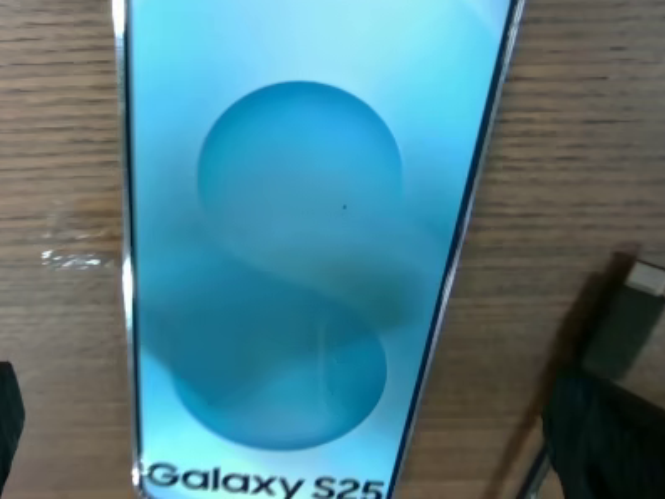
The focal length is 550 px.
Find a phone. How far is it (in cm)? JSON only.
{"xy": [315, 39], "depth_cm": 9.9}
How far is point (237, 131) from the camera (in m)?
0.105
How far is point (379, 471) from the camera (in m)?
0.144
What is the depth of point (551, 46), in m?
0.108
